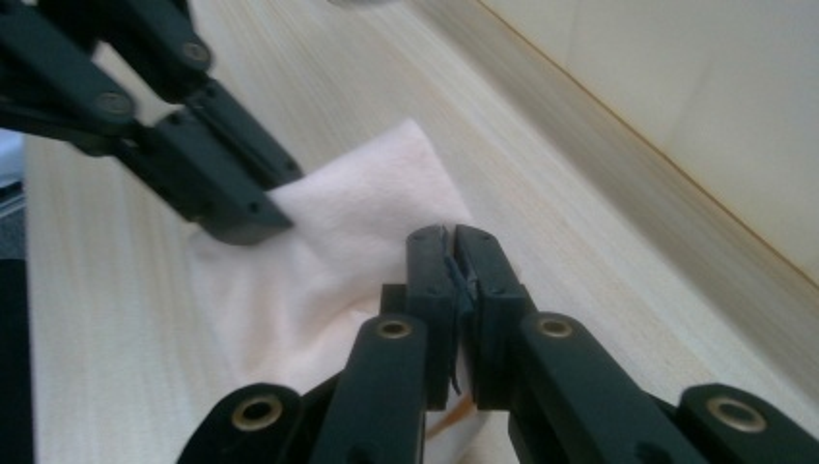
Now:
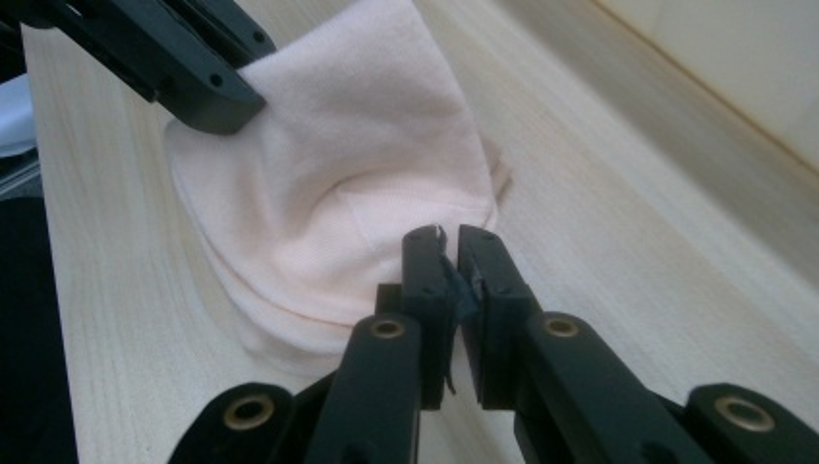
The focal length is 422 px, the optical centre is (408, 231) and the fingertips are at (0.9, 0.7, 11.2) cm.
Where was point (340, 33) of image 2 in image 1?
[356, 163]
